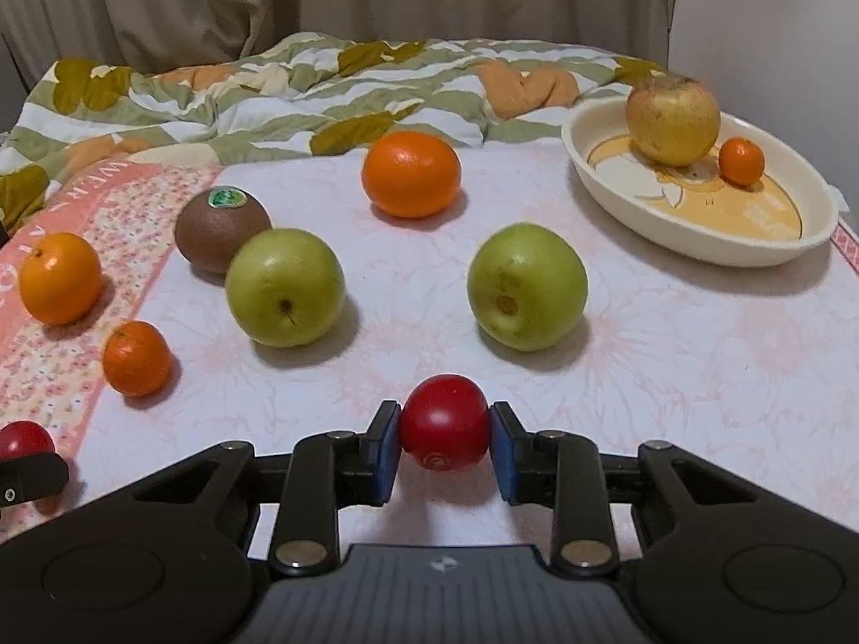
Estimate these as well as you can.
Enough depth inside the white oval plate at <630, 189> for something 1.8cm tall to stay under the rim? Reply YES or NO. YES
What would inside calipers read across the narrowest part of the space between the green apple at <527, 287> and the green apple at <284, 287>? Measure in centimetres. 5.4cm
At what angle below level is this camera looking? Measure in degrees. 47 deg
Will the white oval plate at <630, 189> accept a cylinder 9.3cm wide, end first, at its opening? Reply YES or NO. YES
